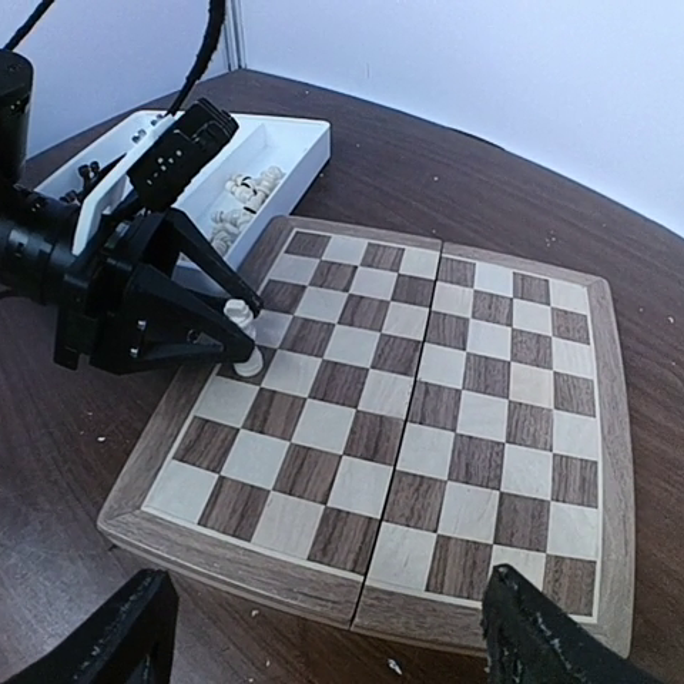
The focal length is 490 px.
**What is the current distance between the fingertips and the board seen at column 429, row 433? Reply in plain English.**
18.0 centimetres.

